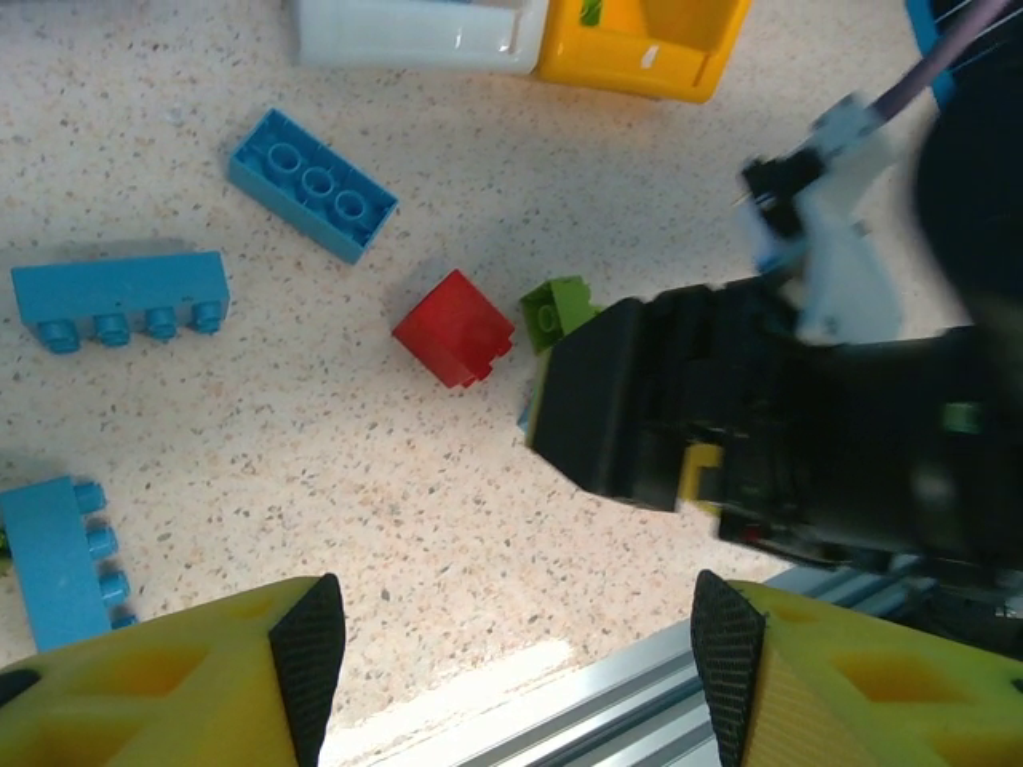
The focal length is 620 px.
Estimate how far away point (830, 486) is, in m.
0.156
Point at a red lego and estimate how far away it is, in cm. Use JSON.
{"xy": [456, 334], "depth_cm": 26.9}
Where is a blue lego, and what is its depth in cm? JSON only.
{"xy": [290, 171], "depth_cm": 25.7}
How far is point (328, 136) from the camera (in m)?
0.293
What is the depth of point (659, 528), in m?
0.337
